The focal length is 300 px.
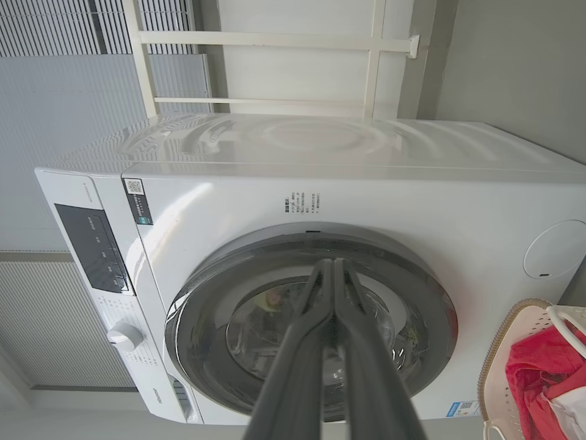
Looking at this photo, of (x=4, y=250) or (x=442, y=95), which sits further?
(x=4, y=250)

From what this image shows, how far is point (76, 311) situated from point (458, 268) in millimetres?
1869

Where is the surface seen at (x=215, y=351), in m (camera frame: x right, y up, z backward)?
(-0.125, -0.218, -0.502)

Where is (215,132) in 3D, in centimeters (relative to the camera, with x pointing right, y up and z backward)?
(-13.7, 15.7, -55.1)

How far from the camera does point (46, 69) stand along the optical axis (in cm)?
108.9

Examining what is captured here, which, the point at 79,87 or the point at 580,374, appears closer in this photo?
the point at 580,374

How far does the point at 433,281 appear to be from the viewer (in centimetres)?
37.1

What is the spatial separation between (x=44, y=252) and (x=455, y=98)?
183.5 centimetres

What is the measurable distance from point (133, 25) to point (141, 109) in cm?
27.7

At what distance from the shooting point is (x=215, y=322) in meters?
0.473

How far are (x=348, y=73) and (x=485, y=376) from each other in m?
0.950

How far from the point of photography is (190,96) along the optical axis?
1.121 m

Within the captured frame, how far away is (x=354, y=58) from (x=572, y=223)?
84.7 cm

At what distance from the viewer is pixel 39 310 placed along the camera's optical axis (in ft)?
5.363

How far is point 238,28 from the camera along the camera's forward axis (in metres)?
0.991

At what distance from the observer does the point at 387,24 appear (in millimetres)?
957

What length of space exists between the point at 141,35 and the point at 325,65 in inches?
23.02

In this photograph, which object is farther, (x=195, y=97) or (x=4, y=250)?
(x=4, y=250)

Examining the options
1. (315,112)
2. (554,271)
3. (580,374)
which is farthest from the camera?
(315,112)

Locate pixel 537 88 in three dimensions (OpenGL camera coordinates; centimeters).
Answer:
(47.6, 25.7, -51.7)

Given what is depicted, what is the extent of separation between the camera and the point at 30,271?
1.513 meters

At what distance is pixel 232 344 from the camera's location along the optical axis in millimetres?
523

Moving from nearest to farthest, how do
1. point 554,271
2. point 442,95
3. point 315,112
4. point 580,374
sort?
point 580,374 → point 554,271 → point 442,95 → point 315,112
